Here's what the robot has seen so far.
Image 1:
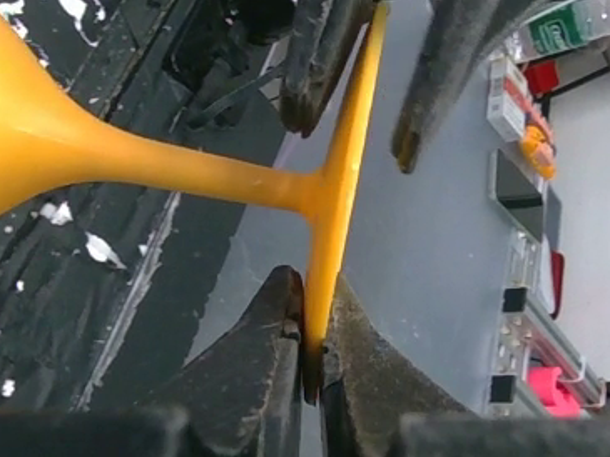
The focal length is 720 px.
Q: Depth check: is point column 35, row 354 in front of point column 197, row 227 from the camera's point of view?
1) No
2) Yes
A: 2
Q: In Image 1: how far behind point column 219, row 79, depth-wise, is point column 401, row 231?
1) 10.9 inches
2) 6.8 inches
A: 2
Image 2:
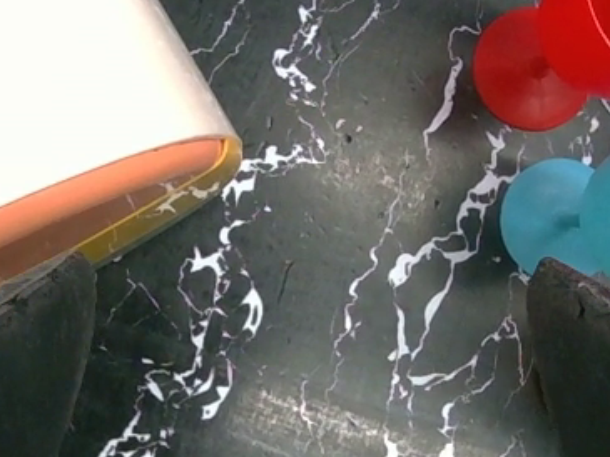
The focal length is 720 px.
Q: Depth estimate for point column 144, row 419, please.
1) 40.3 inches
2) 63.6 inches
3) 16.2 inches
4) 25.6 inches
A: 3
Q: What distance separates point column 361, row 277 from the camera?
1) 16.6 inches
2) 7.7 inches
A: 1
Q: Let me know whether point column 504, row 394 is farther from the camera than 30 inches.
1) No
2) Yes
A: 1
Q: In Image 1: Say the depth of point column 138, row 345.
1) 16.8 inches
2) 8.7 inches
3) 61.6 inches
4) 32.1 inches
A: 1
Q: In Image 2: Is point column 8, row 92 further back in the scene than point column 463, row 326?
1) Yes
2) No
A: 2
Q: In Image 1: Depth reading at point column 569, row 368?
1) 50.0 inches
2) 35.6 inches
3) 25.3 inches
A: 2
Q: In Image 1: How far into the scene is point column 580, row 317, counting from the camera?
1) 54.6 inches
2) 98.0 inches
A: 2
